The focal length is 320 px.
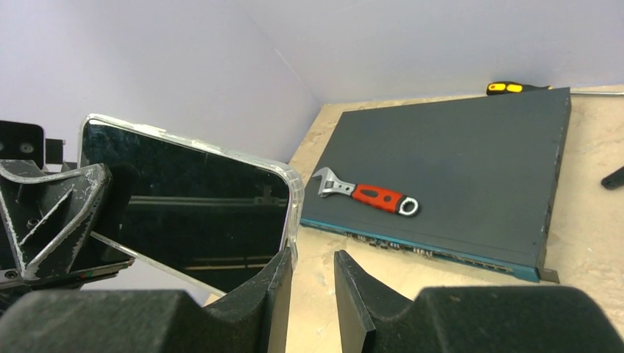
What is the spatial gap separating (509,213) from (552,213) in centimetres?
6.6

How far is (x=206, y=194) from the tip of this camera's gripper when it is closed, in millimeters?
58

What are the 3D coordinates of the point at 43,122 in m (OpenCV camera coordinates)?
(-0.475, -0.101, 0.544)

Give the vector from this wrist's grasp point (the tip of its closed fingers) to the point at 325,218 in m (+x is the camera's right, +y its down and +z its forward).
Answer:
(0.016, 0.045, 0.468)

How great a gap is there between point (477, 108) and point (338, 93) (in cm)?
40.5

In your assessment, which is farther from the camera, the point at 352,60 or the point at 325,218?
the point at 352,60

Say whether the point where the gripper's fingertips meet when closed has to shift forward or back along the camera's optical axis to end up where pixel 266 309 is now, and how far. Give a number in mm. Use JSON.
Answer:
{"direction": "back", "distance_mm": 72}

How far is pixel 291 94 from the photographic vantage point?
0.885m

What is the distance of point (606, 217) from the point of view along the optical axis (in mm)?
392

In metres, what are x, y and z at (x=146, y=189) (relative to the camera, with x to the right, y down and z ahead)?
(-0.093, 0.005, 0.173)

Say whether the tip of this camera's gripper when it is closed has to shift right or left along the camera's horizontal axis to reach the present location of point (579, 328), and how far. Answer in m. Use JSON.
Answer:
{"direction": "right", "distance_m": 0.028}

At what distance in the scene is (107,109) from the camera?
1.983 ft

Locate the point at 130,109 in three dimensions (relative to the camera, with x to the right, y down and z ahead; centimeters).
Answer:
(-37.3, -14.3, 63.0)

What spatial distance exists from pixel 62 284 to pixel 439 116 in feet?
1.880

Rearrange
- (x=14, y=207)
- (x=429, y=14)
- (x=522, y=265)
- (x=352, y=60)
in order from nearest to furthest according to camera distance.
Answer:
(x=14, y=207) → (x=522, y=265) → (x=429, y=14) → (x=352, y=60)

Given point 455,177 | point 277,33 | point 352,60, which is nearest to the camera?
point 455,177

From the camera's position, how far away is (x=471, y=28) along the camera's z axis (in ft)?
1.699

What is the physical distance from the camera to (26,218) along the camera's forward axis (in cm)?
20.4

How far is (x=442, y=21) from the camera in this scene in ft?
1.747

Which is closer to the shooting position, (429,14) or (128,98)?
(429,14)

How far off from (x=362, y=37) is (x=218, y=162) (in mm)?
594

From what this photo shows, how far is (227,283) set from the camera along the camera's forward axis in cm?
16.0

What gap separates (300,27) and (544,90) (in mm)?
497

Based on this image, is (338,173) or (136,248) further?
(338,173)

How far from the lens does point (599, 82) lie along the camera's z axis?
48.6 cm

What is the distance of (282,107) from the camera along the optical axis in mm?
871
